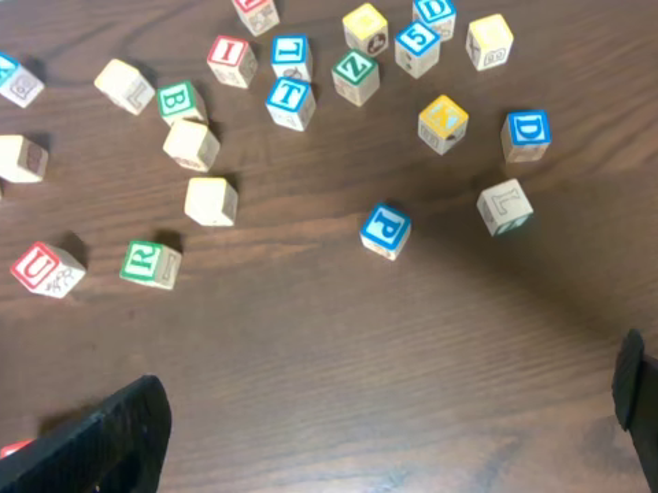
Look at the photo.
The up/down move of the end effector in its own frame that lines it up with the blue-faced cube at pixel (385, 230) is 2.3in down.
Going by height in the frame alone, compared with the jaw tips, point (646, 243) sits higher.
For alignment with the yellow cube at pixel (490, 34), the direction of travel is right.
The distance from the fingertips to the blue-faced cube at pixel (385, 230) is 9.7in.
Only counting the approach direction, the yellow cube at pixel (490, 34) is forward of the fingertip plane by 14.0in.
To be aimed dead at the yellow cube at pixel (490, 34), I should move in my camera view up.
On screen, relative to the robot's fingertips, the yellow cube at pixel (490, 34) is higher.
